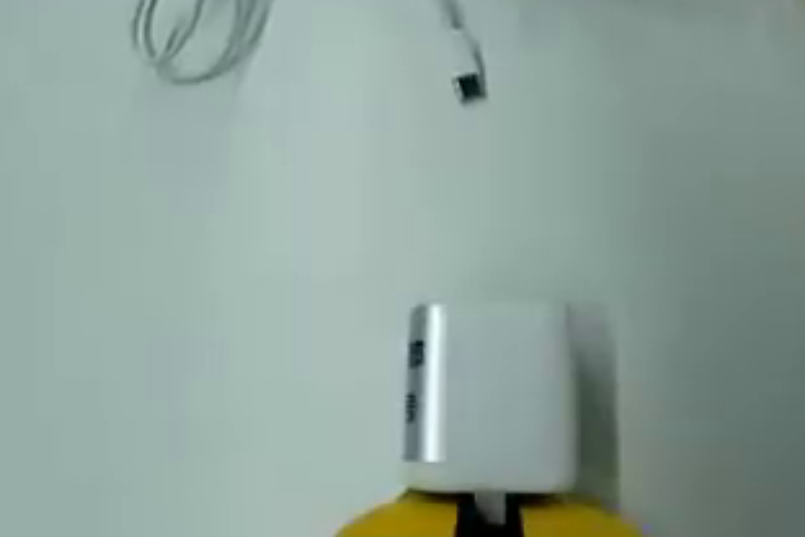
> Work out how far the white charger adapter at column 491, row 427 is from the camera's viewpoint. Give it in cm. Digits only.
10.5
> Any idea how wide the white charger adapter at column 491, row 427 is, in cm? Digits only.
3.5
